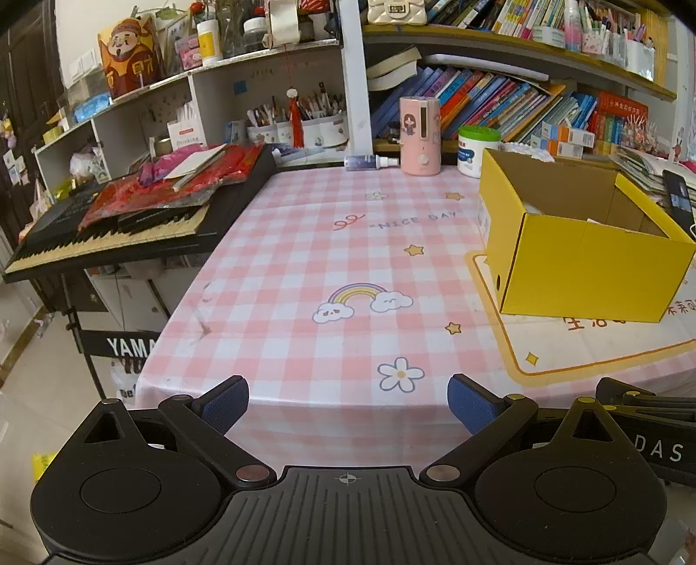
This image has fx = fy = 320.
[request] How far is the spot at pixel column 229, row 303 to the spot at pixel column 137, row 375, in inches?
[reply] Roughly 37.9 inches
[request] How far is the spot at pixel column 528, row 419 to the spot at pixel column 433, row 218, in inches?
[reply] Roughly 17.2 inches
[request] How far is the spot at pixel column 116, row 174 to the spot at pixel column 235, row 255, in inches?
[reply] Roughly 30.5 inches
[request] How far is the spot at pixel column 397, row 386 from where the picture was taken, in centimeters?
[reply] Roughly 26.6 centimeters
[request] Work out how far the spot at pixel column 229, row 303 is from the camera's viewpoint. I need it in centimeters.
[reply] Roughly 36.7 centimeters
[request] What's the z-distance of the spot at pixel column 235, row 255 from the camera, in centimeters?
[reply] Roughly 45.0 centimeters
